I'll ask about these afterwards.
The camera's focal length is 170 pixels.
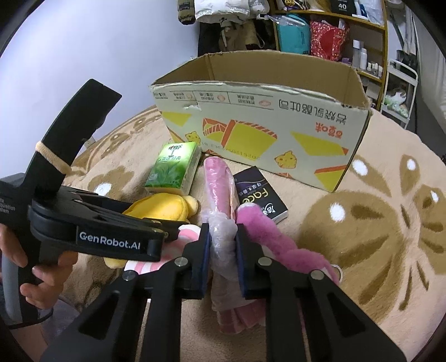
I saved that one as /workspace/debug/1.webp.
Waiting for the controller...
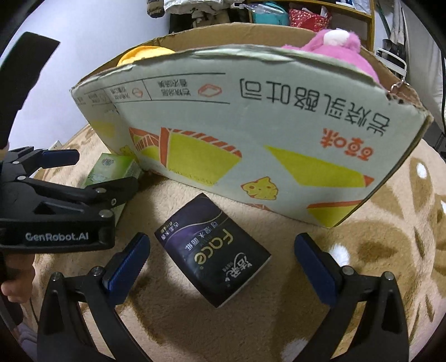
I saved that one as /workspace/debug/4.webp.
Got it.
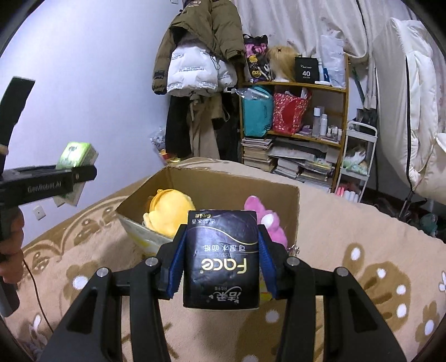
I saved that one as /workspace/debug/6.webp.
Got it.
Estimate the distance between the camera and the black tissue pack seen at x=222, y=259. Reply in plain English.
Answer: Looks like 9.4 cm.
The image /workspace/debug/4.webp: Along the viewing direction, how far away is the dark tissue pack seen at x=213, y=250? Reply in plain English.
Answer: I'd estimate 9.6 cm.
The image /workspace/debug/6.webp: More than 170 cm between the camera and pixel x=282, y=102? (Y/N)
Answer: N.
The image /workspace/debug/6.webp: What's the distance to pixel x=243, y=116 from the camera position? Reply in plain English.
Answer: Approximately 105.7 cm.
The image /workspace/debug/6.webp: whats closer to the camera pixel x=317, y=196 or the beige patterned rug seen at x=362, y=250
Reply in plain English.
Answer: The beige patterned rug seen at x=362, y=250, by the look of it.
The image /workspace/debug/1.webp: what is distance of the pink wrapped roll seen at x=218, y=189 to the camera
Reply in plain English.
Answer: It's roughly 12.6 cm from the lens.
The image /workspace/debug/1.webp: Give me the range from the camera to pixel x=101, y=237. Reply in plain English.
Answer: Around 7.2 cm.
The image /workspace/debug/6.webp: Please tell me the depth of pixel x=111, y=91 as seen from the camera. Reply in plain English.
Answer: Roughly 88.2 cm from the viewpoint.
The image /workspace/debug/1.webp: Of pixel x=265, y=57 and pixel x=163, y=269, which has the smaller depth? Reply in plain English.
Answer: Pretty sure it's pixel x=163, y=269.
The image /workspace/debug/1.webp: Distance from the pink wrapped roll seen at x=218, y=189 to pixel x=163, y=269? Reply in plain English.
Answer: ~7.1 cm
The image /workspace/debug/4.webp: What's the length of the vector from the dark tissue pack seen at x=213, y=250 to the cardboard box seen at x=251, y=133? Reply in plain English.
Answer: It's about 6.8 cm.
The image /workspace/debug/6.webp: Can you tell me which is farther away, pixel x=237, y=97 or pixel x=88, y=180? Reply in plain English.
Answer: Looks like pixel x=237, y=97.
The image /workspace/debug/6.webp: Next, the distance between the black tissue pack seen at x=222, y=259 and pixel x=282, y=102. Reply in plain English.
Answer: Close to 104.1 cm.
